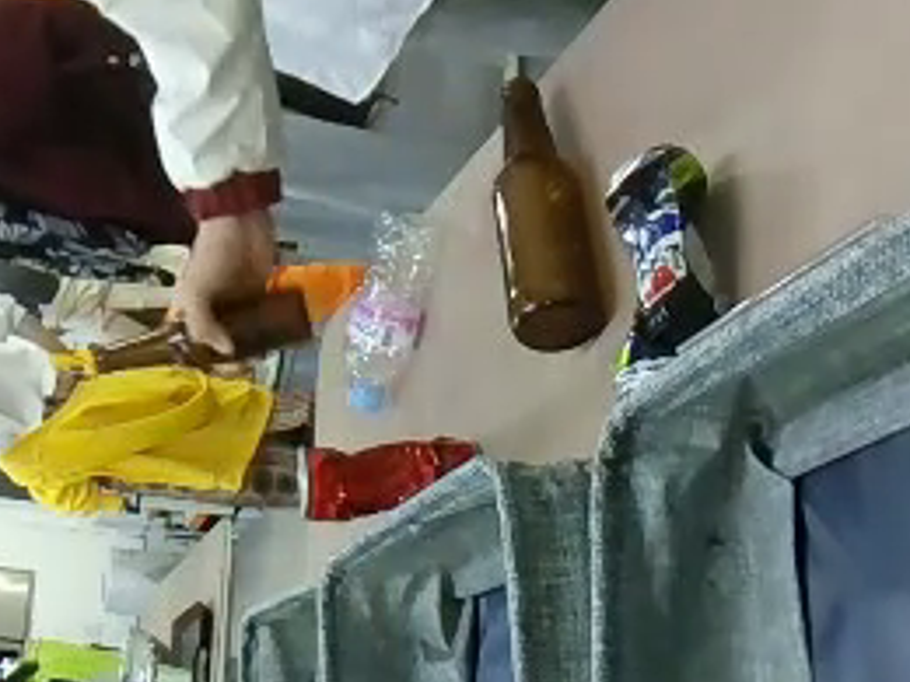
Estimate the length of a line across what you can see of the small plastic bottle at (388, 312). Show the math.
Physical span ≈ 16.9 cm
Edge pixels: (357, 406), (419, 221)
Span in pixels = √((419 - 357)² + (406 - 221)²) = 195 px
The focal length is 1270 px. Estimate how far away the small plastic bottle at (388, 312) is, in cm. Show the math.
Distance = focal length · physical span / span in pixels = 1270 · 16.9 / 195 = 110.1 cm
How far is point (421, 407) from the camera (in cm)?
102.0
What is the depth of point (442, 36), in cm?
153.2
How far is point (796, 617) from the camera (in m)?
0.487
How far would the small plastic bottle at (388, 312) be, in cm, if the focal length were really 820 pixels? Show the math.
Distance = focal length · physical span / span in pixels = 820 · 16.9 / 195 = 71.1 cm
